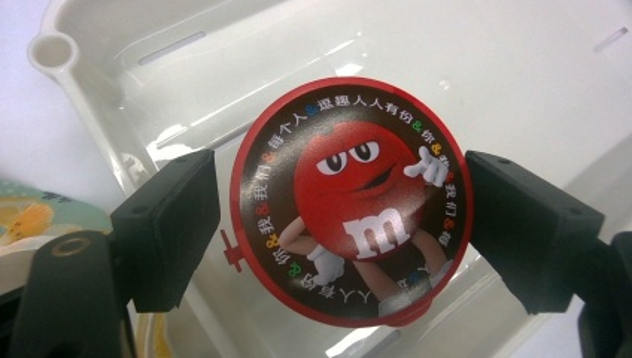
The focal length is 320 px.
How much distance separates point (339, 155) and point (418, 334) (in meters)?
0.115

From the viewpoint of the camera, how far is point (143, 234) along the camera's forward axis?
0.068m

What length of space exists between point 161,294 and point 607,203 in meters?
0.215

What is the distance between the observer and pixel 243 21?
0.170 metres

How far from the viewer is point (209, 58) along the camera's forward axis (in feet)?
0.535

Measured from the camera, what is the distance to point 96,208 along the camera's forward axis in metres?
0.138

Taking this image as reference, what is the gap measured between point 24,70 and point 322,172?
0.528ft

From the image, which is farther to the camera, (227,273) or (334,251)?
(227,273)

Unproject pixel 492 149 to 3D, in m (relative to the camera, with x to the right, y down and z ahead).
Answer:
(0.099, -0.016, 0.180)

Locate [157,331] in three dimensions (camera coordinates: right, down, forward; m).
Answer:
(-0.056, 0.054, 0.113)

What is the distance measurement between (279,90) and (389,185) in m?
0.105

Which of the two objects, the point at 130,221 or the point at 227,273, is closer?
the point at 130,221

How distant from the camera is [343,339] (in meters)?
0.148

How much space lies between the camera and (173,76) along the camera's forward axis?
0.158 metres

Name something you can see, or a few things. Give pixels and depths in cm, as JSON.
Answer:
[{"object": "white tray", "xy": [185, 67], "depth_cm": 16.0}]

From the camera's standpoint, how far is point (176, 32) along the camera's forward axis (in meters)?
0.161

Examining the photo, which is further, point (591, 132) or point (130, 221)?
point (591, 132)

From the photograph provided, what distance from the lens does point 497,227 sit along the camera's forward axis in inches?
3.28
